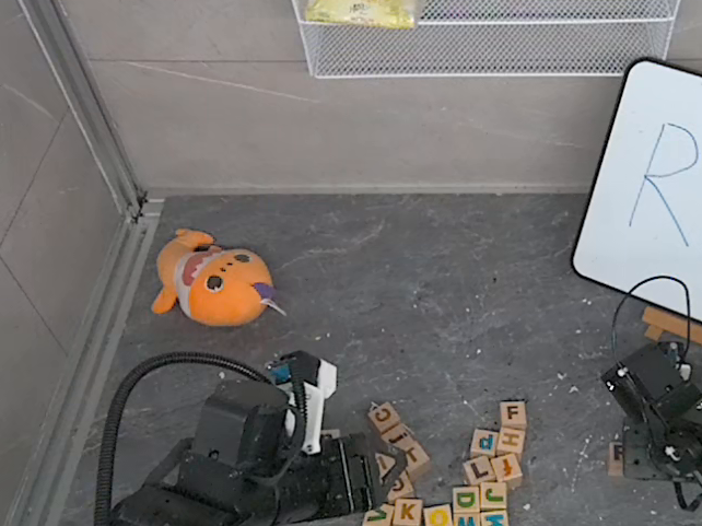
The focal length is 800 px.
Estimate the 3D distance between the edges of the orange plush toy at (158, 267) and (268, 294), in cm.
15.9
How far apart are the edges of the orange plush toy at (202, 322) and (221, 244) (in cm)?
10.7
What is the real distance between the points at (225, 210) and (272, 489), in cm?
68.0
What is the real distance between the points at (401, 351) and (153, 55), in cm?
52.9
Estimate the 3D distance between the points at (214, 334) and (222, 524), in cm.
56.4
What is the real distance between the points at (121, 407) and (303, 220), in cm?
62.9
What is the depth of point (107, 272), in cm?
121.1
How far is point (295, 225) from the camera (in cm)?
119.8
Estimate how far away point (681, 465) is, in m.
0.69
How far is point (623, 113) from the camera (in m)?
0.97
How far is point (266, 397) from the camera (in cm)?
60.0
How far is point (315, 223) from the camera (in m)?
1.20
